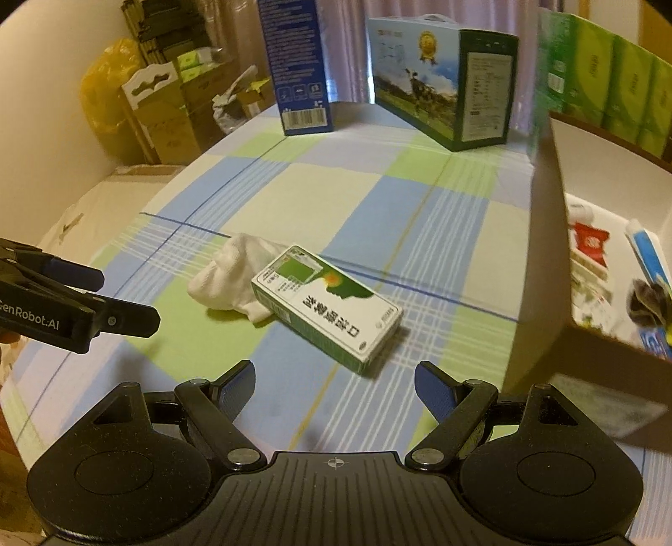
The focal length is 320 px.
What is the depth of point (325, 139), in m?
0.497
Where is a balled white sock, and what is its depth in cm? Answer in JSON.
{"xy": [229, 275], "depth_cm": 25.8}
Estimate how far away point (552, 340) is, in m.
0.133
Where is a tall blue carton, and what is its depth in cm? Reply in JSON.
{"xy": [296, 63], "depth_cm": 40.8}
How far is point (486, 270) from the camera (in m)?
0.288
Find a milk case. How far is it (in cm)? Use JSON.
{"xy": [444, 80], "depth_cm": 36.1}
